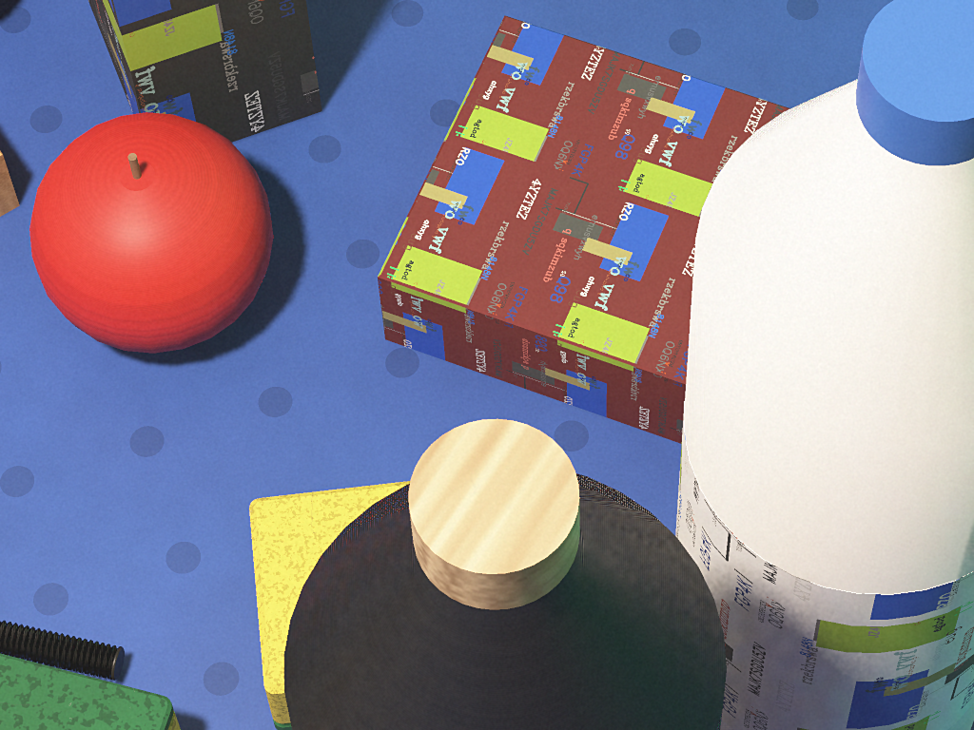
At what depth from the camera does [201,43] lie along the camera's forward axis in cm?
87.1

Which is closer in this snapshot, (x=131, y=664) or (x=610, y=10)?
(x=131, y=664)

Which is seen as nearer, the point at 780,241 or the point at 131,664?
the point at 780,241

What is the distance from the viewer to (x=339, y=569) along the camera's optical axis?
1.908 ft

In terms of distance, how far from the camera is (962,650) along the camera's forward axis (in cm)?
72.9

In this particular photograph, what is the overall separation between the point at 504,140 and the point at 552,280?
0.162 ft

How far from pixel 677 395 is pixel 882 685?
0.14 m

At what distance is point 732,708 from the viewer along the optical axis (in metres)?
0.78

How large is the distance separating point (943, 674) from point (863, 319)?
0.557ft

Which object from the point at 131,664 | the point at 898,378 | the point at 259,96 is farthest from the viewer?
the point at 259,96

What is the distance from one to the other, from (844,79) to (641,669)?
403 millimetres

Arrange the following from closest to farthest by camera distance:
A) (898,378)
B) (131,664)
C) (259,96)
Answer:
(898,378), (131,664), (259,96)

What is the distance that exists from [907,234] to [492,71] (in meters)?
0.32

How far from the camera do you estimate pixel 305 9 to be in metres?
0.88

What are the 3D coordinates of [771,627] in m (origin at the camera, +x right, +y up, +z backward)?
(0.068, -0.063, -0.714)

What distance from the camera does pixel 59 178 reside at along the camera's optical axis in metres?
0.85

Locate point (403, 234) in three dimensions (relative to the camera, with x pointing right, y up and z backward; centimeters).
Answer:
(-2.4, 3.8, -86.0)

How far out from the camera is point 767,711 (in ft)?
2.50

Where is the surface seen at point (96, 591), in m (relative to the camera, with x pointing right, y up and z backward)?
(-0.112, -0.065, -0.854)

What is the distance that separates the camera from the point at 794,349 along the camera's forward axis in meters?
0.61

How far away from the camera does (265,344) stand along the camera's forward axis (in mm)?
890

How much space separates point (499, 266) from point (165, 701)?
158 millimetres

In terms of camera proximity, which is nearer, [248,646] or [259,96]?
[248,646]
